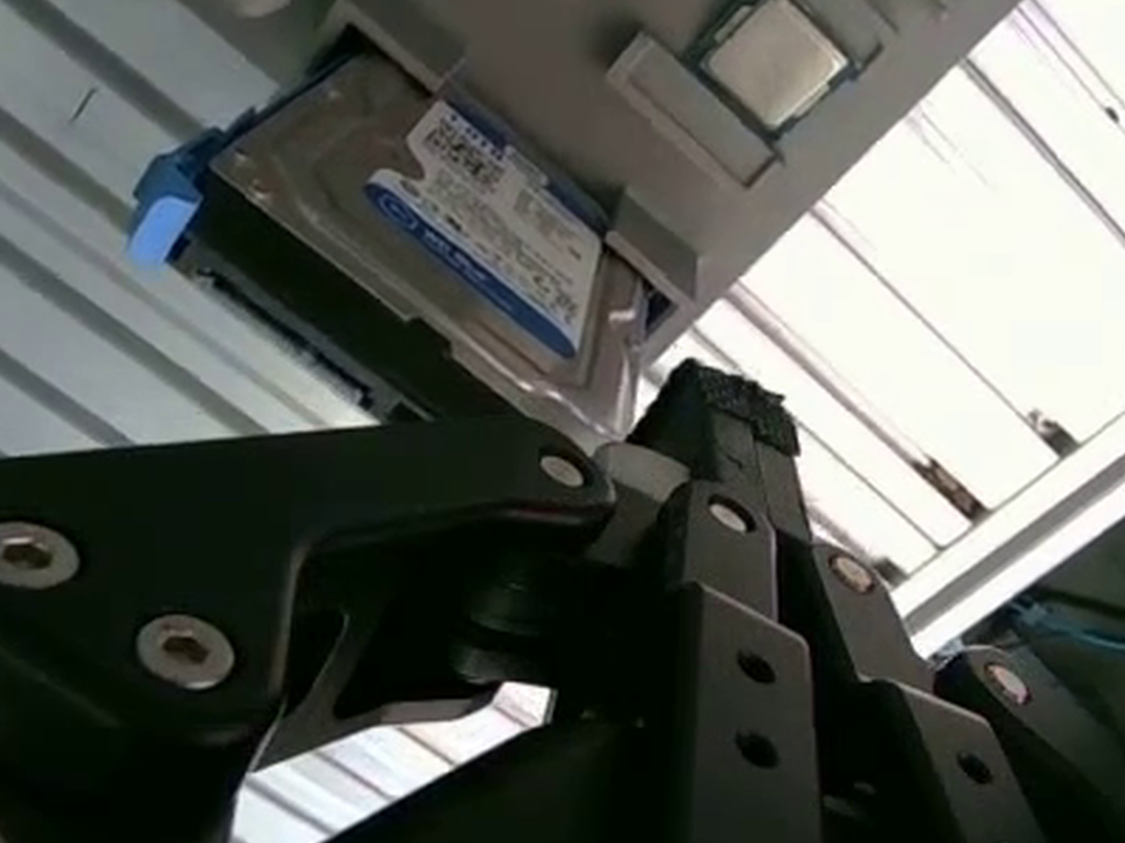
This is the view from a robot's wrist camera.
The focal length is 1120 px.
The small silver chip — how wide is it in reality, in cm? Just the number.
3.4
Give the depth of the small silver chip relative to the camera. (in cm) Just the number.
31.8
